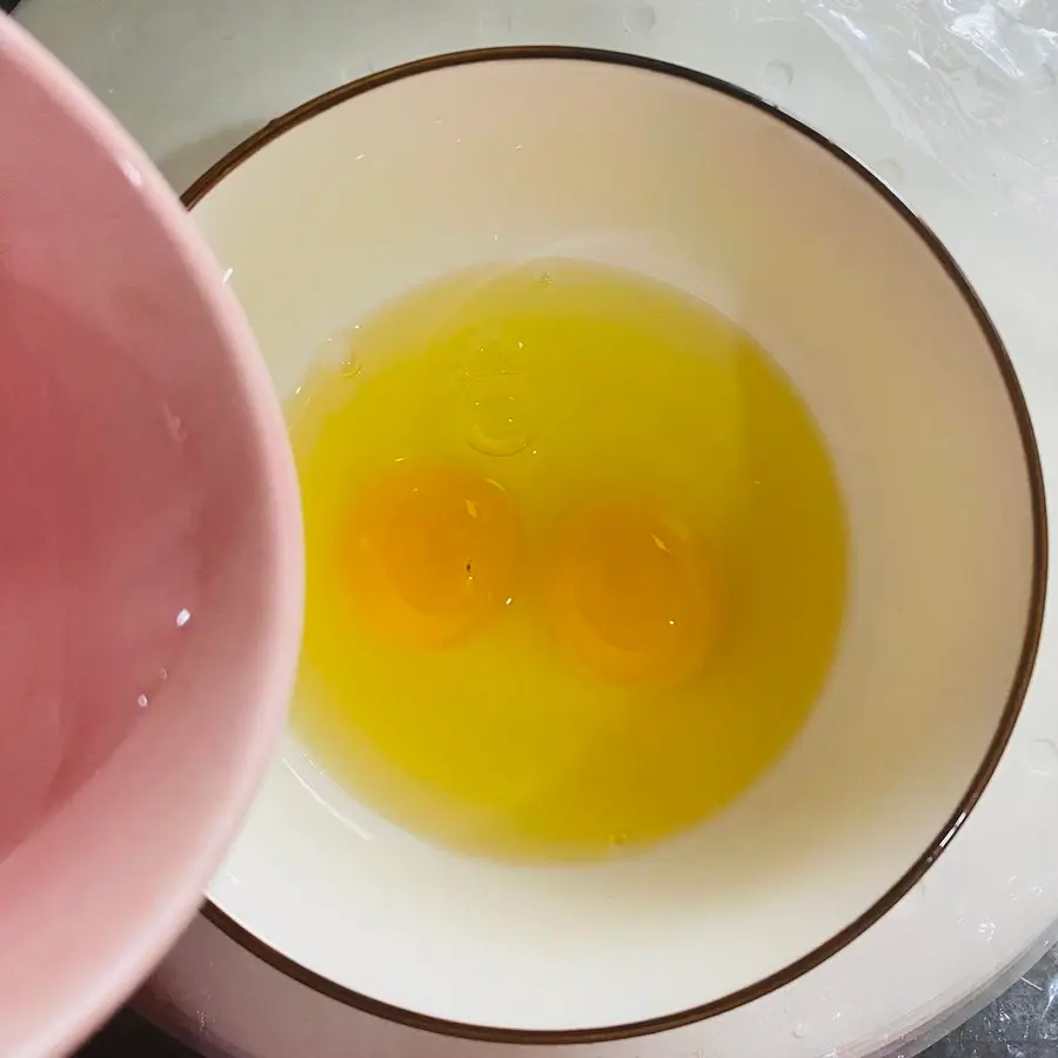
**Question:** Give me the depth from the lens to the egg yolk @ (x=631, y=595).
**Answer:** 33.8cm.

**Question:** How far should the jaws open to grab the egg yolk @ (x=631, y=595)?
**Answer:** 3.8cm.

